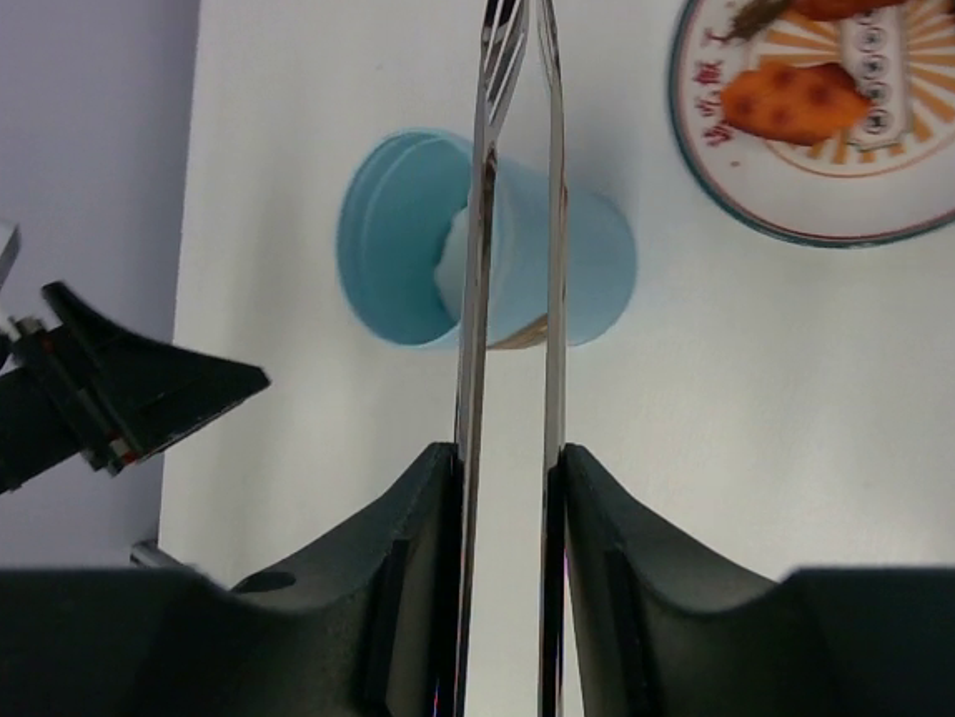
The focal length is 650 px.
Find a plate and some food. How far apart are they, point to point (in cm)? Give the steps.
Plate: pixel (945, 142), depth ≈ 31.4 cm
Food: pixel (776, 100), depth ≈ 33.8 cm
Gap in the image plane ≈ 7.9 cm
Depth gap = 33.8 − 31.4 = 2.4 cm
Straight-line distance = √(gap in the image plane² + depth gap²) = √(7.9² + 2.4²) = 8.3 cm
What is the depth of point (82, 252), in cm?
66.0
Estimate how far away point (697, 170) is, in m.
0.368
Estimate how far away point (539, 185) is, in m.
0.325
